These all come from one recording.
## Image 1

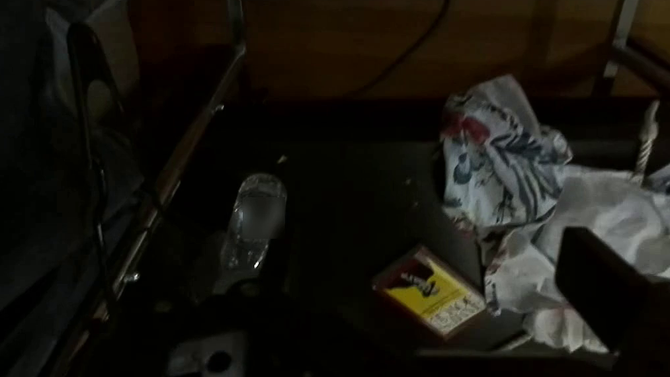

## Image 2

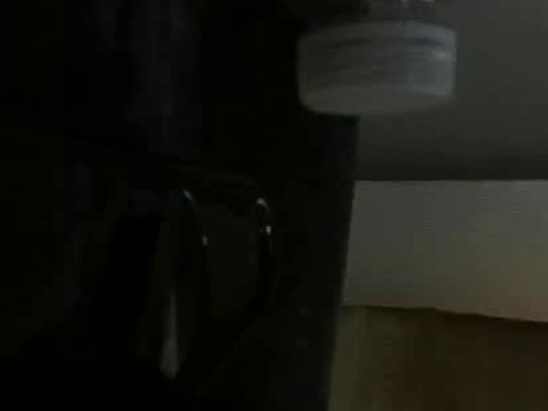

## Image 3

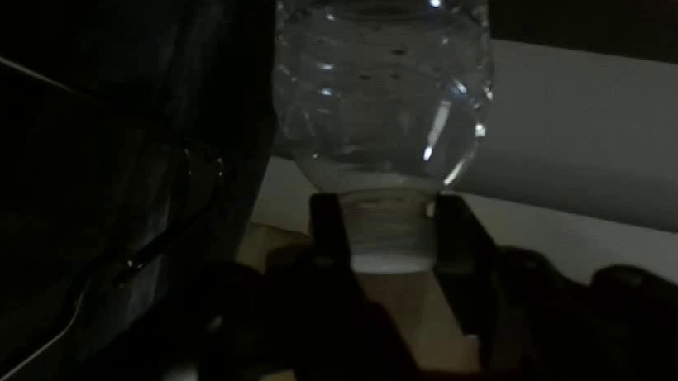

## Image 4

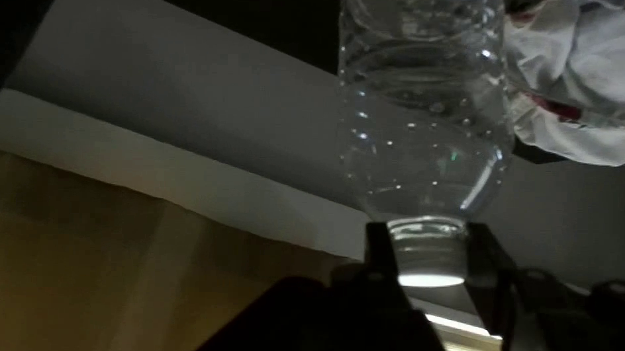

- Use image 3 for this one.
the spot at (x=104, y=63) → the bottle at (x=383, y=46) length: 0.175 m
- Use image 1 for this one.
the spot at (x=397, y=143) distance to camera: 0.630 m
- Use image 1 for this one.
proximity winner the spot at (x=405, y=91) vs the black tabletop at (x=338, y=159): the black tabletop at (x=338, y=159)
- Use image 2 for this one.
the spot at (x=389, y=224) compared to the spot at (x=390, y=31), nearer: the spot at (x=390, y=31)
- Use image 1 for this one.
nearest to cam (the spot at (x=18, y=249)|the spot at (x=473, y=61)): the spot at (x=18, y=249)
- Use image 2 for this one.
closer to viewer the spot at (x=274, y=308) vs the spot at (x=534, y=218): the spot at (x=274, y=308)
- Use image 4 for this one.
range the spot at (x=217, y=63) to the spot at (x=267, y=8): 0.326 m
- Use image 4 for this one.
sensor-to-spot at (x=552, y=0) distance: 0.372 m
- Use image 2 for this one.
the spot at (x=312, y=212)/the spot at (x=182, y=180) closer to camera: the spot at (x=182, y=180)
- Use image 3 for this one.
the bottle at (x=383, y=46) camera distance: 0.157 m
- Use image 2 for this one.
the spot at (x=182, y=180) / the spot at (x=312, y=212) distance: 0.113 m
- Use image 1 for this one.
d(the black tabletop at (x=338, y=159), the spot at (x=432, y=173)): 0.128 m
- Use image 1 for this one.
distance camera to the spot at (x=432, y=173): 0.654 m
